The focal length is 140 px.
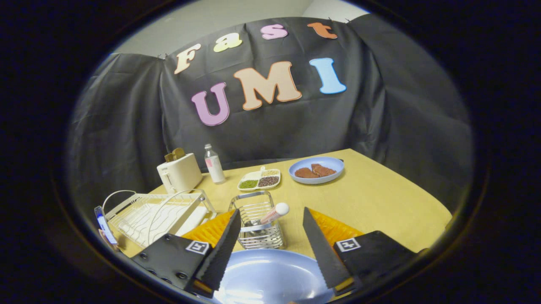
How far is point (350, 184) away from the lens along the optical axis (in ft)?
1.175

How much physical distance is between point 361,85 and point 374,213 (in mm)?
806

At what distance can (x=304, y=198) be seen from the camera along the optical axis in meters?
0.352

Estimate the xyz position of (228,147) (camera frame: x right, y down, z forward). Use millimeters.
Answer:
(-299, -76, 875)

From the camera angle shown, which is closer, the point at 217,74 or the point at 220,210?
the point at 220,210

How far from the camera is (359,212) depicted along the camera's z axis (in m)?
0.236

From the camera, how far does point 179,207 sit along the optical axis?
0.362m

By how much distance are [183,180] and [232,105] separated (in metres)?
0.585

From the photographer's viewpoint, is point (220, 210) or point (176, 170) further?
point (176, 170)

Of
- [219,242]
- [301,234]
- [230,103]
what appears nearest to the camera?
[219,242]

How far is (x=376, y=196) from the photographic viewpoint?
0.877ft

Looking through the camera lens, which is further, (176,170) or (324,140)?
(324,140)

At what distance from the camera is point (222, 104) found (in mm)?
791

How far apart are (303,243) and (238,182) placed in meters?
0.407

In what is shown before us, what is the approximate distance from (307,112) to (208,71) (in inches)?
30.53

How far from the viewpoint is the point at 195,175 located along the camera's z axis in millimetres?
591

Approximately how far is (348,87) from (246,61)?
67.3 centimetres

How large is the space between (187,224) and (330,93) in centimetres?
92.7

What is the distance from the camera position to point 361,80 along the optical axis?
0.585m

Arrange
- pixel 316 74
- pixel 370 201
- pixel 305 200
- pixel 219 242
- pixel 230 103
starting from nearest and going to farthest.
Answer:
pixel 219 242
pixel 370 201
pixel 305 200
pixel 316 74
pixel 230 103

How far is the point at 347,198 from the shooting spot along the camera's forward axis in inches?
11.91

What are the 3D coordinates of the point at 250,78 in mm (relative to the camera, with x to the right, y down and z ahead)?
(-143, -559, 722)

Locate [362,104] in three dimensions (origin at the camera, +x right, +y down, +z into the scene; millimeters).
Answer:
(526, -355, 641)
